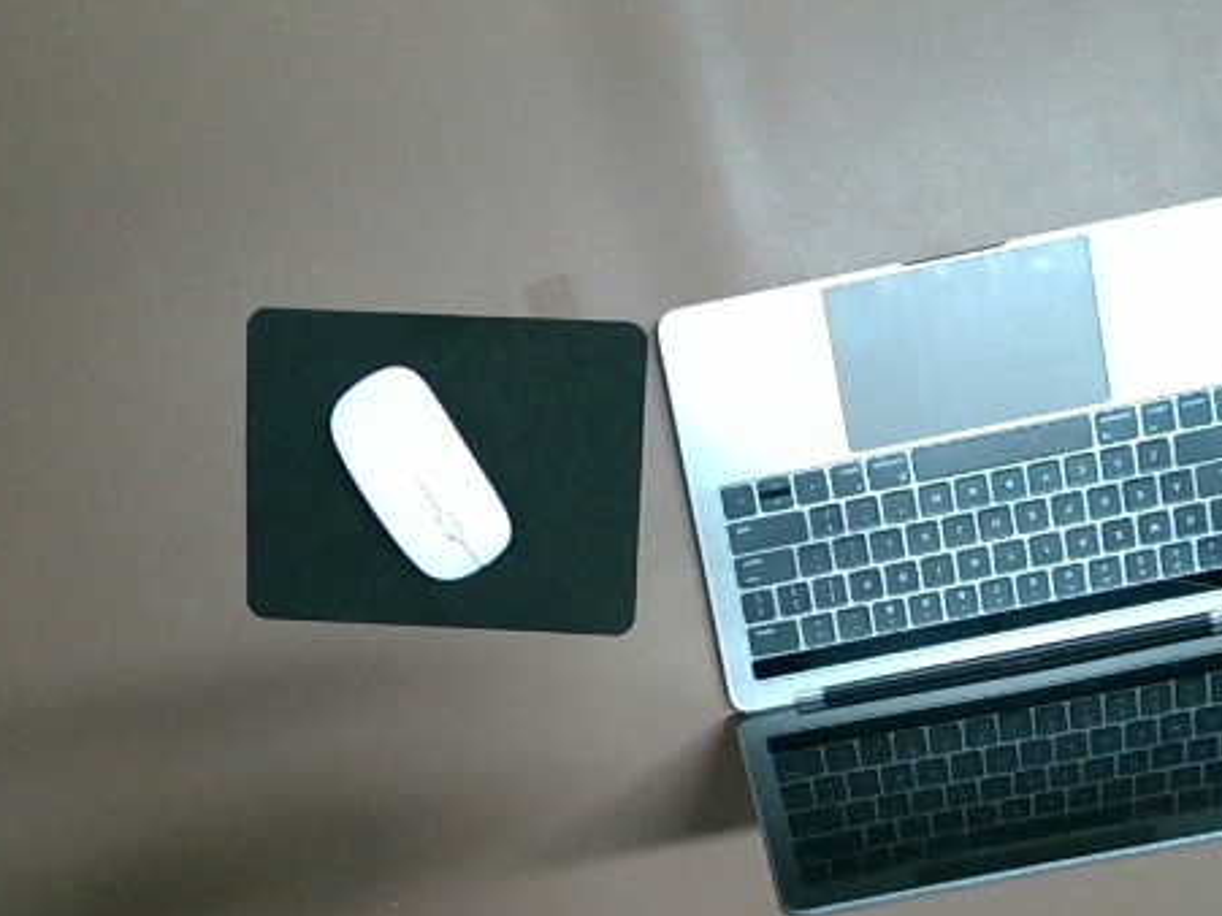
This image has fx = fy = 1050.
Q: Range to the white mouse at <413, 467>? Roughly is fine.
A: about 0.52 metres
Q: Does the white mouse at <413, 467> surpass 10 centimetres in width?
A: nope
